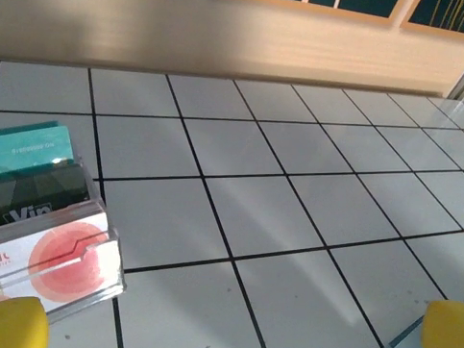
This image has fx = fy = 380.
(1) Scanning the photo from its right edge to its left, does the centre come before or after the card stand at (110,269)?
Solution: before
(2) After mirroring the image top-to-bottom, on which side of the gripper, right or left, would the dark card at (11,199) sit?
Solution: left
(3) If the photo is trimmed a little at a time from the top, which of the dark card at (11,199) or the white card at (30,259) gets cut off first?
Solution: the dark card
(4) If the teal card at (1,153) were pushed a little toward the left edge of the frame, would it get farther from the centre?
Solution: yes
